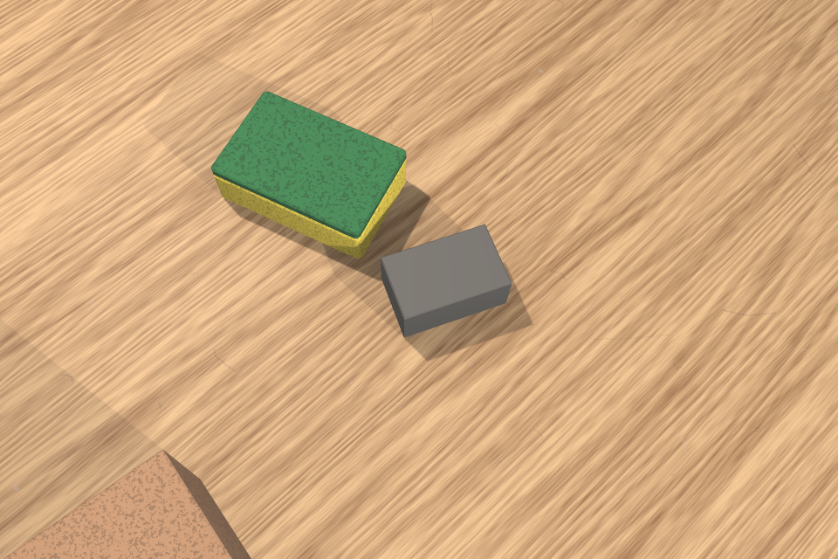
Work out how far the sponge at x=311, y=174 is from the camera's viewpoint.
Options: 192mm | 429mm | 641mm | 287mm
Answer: 429mm
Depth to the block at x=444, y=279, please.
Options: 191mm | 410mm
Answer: 410mm
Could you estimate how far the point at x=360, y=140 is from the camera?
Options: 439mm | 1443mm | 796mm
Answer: 439mm
